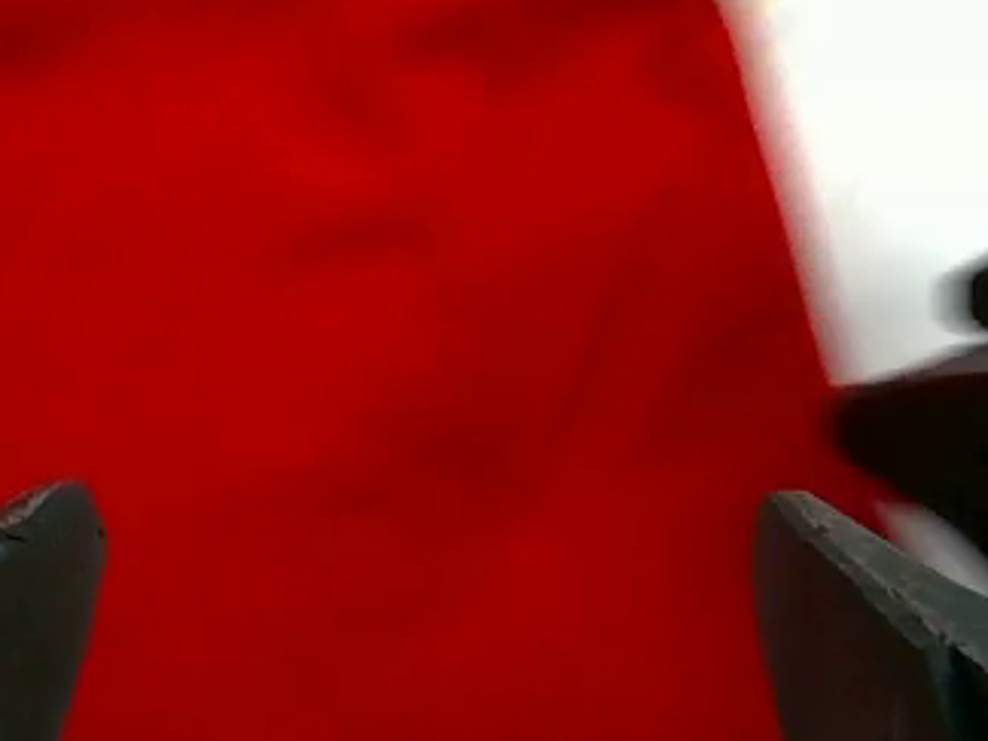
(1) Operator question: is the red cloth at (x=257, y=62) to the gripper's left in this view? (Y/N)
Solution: Y.
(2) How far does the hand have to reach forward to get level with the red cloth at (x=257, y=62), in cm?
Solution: 13.6
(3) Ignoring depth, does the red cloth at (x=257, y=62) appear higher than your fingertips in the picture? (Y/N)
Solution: Y.
